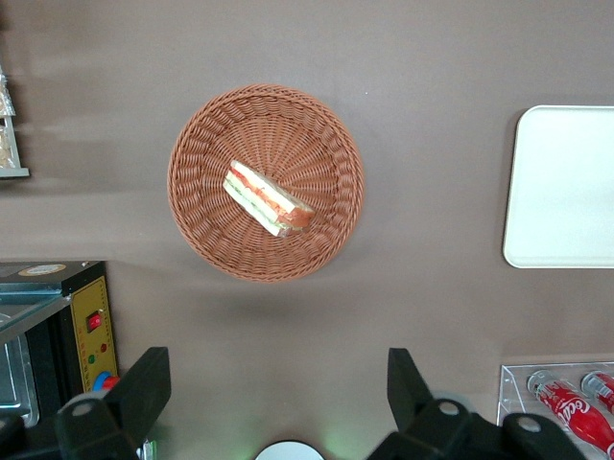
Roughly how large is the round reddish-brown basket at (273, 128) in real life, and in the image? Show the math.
True span ≈ 29.2 cm
Edges: (265, 84), (265, 282)
Span in the image = 282 - 84 = 198 px
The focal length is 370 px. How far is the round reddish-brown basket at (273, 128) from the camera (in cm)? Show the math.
Distance from the camera = focal length * true span / span in the image = 370 * 29.2 / 198 = 54.6 cm
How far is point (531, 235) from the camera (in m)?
0.626
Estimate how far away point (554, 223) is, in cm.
62.3
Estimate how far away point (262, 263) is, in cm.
60.3
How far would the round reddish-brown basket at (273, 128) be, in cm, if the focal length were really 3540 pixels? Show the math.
Distance from the camera = focal length * true span / span in the image = 3540 * 29.2 / 198 = 522.1 cm
